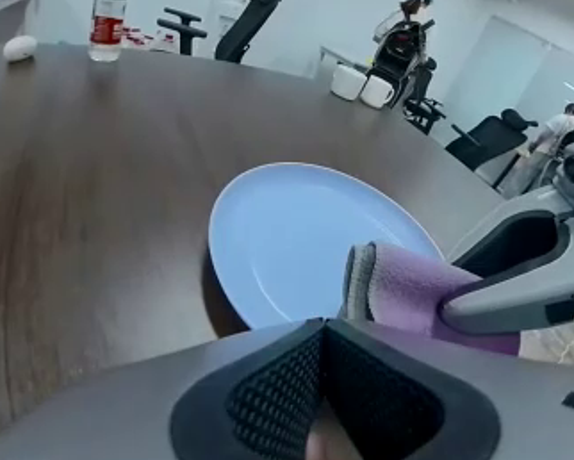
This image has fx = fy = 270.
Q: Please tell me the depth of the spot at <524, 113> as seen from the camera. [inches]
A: 119.2 in.
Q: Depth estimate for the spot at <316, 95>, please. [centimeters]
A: 71.1 cm.
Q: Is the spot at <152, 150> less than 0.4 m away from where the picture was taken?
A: Yep.
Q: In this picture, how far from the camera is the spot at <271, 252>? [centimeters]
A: 26.1 cm.
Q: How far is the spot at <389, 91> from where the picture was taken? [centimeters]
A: 84.5 cm.
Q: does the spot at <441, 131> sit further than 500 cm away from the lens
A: Nope.
